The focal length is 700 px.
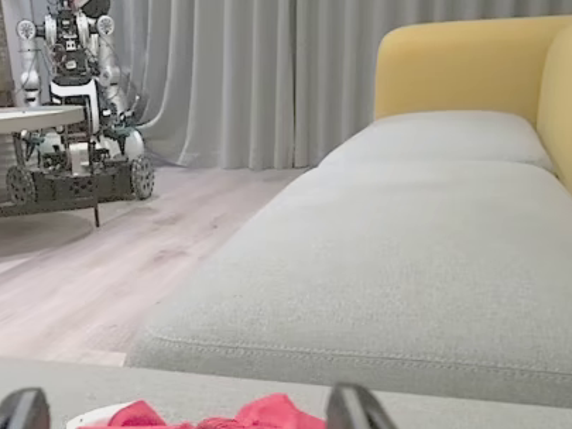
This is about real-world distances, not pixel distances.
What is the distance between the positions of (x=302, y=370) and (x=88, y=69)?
105.56 inches

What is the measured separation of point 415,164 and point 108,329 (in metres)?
0.79

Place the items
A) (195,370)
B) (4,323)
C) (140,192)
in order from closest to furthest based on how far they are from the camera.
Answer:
(195,370), (4,323), (140,192)

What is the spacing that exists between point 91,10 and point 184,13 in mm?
842

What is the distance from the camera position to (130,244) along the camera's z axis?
245.4cm

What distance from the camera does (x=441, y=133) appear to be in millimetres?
2115

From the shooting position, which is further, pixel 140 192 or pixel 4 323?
pixel 140 192

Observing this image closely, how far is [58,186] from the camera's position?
3.02 metres

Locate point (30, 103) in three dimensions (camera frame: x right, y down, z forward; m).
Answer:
(-1.156, -0.508, 3.174)

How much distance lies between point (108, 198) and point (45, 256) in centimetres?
81.4

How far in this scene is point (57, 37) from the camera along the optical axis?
3.05 metres

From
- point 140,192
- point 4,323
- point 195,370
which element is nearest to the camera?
point 195,370

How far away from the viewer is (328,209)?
1128 millimetres

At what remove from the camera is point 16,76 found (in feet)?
11.74

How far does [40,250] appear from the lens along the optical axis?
241.1cm

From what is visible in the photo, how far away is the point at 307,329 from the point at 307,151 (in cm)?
338.9

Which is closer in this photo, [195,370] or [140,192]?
[195,370]

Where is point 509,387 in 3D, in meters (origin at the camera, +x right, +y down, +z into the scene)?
(0.198, 0.156, 0.653)

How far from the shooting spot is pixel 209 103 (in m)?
4.18

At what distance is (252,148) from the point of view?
4159 mm

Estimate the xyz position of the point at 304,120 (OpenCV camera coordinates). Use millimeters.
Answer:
(101, -508, 4059)

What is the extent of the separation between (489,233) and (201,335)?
43.6 cm
